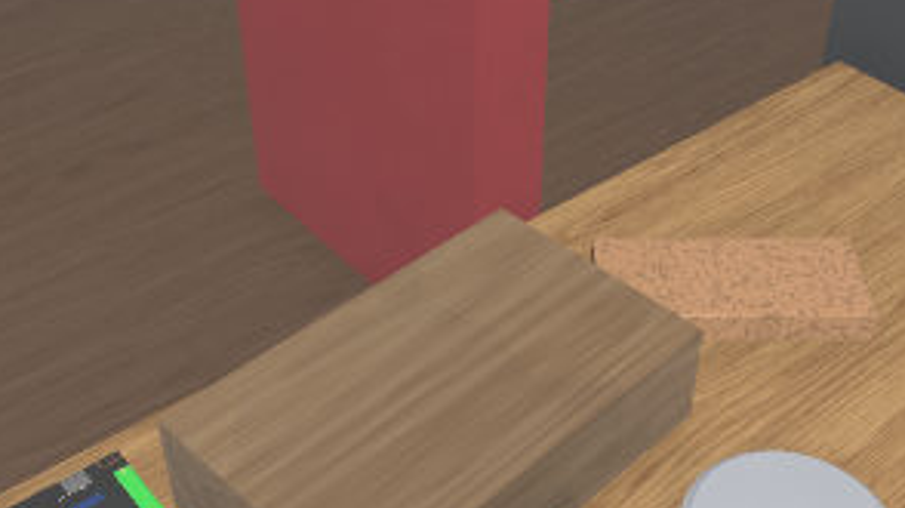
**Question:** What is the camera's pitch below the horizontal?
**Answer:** 39°

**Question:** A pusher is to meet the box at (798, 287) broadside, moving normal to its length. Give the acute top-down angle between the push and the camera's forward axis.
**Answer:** 1°

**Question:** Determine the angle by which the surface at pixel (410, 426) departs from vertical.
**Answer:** 90°

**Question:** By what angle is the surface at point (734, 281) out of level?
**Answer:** 0°

